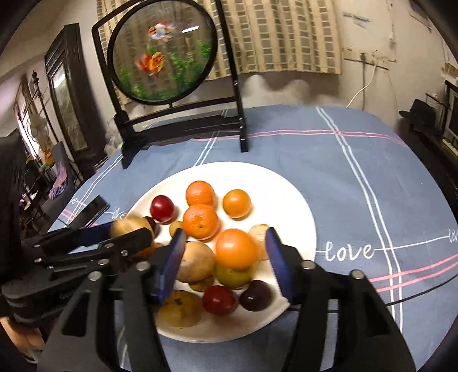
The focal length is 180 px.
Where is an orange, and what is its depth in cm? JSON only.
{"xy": [201, 221], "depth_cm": 19.7}
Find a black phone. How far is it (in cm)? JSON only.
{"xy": [97, 207], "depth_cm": 31.3}
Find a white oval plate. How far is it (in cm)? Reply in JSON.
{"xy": [279, 205], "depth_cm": 22.1}
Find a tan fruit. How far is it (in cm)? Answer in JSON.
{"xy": [197, 261], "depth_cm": 14.3}
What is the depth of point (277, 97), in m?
0.896
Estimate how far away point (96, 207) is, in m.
0.313
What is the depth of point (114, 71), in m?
0.324
